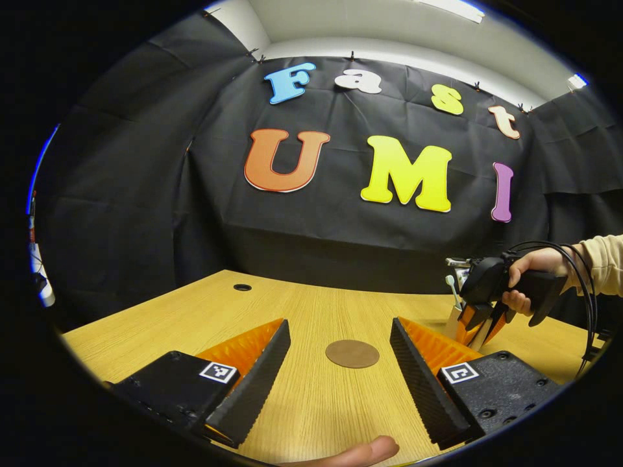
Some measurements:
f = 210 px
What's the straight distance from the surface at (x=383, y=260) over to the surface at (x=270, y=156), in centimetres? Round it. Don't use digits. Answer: Fifty-eight centimetres
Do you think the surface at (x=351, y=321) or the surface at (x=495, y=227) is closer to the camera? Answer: The surface at (x=351, y=321)
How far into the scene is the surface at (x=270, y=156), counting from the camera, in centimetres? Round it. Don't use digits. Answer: Sixty-nine centimetres
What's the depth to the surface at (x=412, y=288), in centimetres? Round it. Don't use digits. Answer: Sixty-six centimetres
